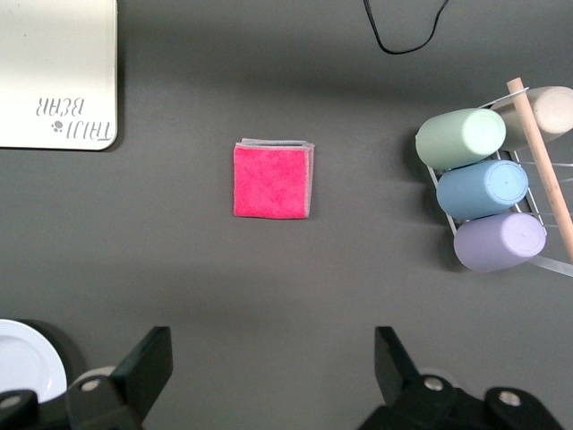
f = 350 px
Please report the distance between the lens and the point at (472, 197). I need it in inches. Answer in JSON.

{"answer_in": 16.8}

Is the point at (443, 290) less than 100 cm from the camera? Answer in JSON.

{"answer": true}

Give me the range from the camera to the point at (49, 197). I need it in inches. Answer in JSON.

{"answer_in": 23.3}

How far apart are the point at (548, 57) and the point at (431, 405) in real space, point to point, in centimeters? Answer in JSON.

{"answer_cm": 62.9}

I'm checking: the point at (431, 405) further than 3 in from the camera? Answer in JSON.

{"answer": true}

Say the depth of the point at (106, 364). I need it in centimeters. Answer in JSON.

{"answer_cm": 61.2}

